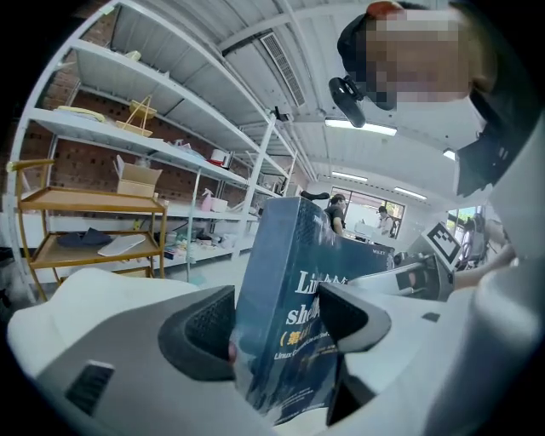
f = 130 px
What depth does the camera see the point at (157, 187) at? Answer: Around 42.0 in.
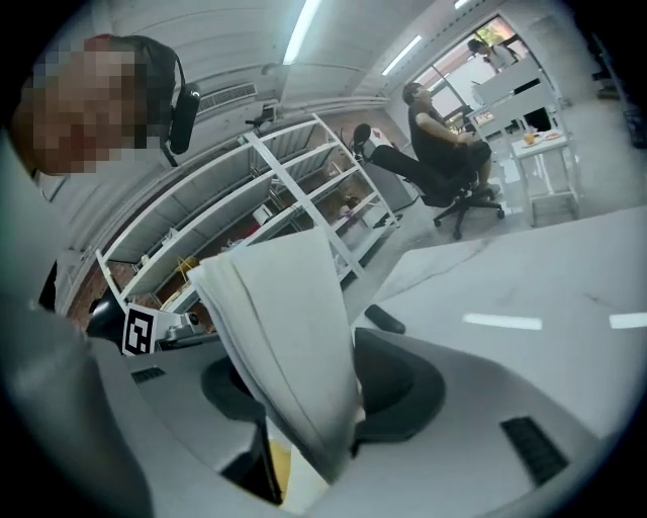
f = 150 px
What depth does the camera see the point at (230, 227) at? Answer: Around 66.1 in.
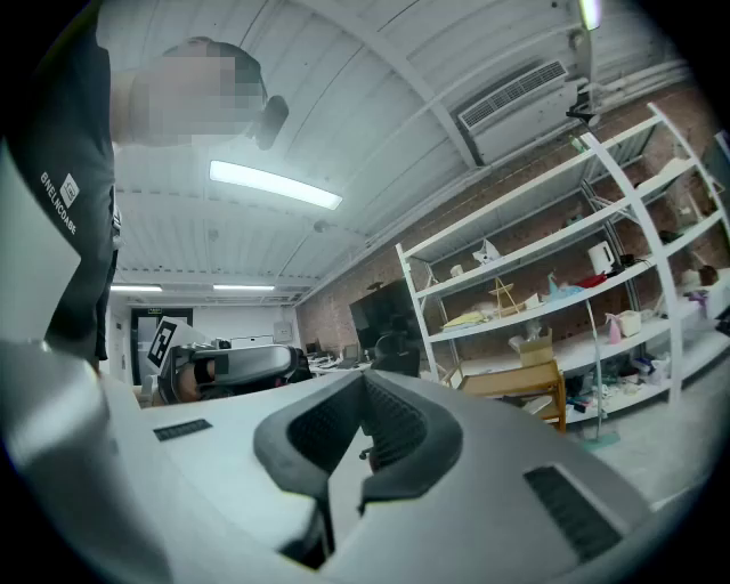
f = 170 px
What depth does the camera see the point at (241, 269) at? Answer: Around 112.8 in.
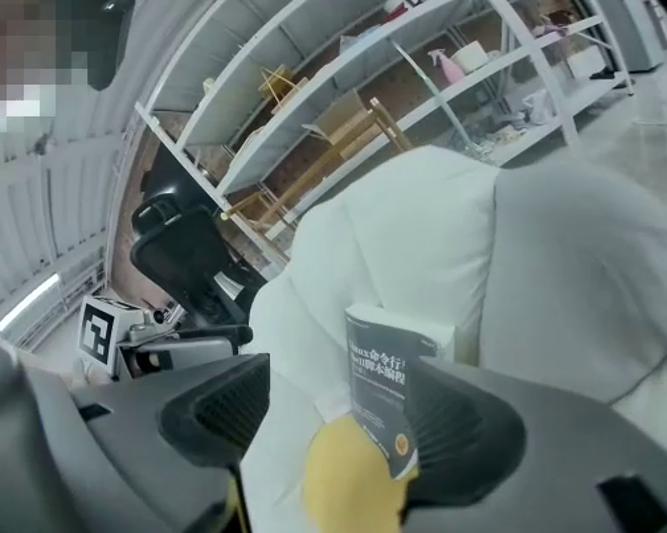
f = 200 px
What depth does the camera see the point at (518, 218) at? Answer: Around 5.9 in.
